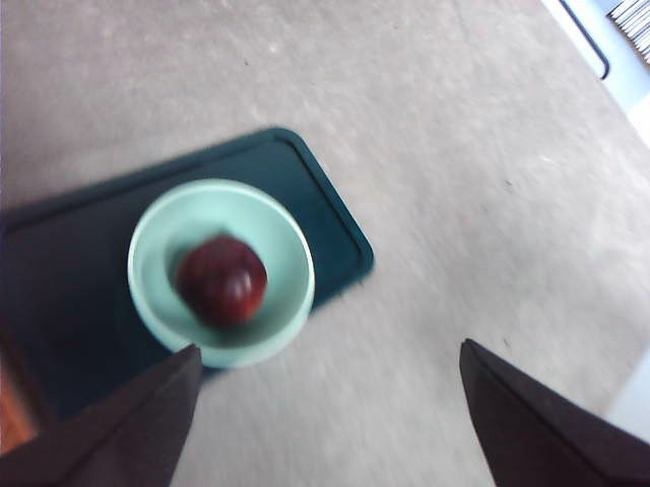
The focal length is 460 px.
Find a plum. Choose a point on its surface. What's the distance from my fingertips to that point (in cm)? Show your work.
Where the fingertips would meet: at (336, 354), depth ≈ 12.3 cm
Plum: at (223, 281), depth ≈ 30.0 cm
Forward = object depth − fingertip depth = 30.0 − 12.3 = 17.7 cm
Right of the fingertips ≈ -7.2 cm
Down from the fingertips ≈ -0.5 cm
Straight-line distance = √(forward² + right² + down²) = √(17.7² + (-7.2)² + (-0.5)²) = 19.1 cm
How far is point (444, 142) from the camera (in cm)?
53.3
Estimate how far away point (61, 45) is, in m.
0.38
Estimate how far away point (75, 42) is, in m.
0.39
